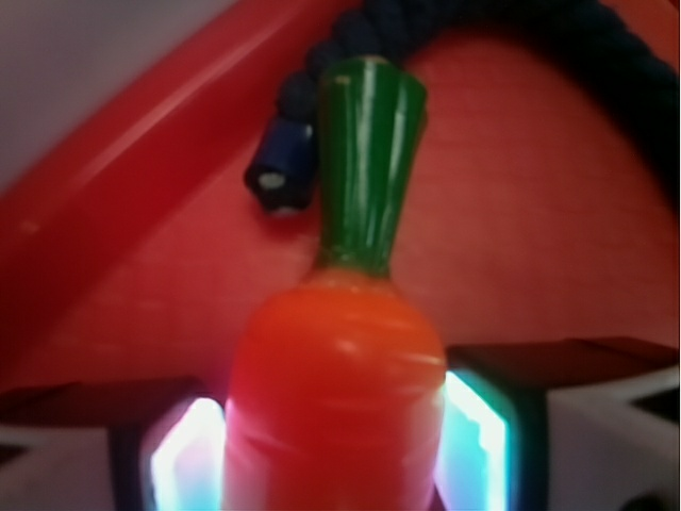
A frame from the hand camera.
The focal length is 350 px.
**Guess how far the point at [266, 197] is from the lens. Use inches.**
2.9 in

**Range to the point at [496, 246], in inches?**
3.2 in

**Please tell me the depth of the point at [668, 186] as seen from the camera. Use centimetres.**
8.3 cm

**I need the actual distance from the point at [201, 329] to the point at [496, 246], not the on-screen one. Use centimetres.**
7.0 cm

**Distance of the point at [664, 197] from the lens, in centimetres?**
8.3 cm

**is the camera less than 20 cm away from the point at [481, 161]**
yep

